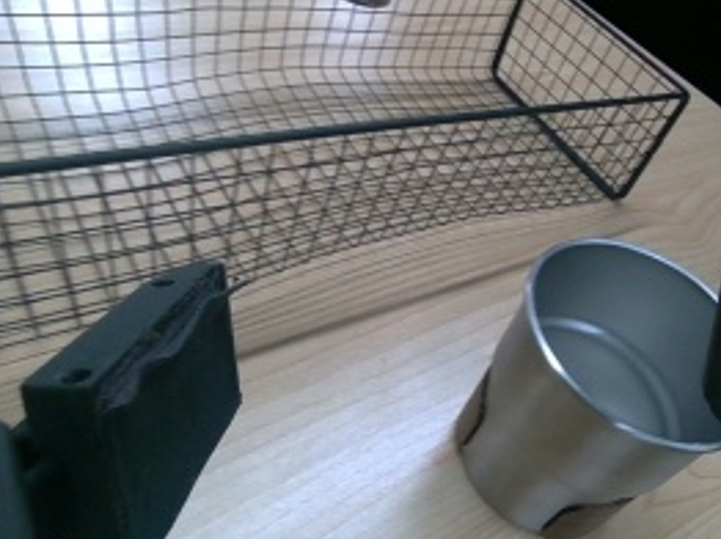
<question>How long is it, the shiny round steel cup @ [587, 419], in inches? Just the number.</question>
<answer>4.1</answer>
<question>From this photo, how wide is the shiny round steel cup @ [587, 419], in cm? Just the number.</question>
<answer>6.6</answer>
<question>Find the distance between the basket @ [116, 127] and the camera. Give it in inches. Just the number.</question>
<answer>11.6</answer>
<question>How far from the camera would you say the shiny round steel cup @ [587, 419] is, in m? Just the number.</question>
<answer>0.158</answer>
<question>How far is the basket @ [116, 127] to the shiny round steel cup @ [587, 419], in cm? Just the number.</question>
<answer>26.8</answer>
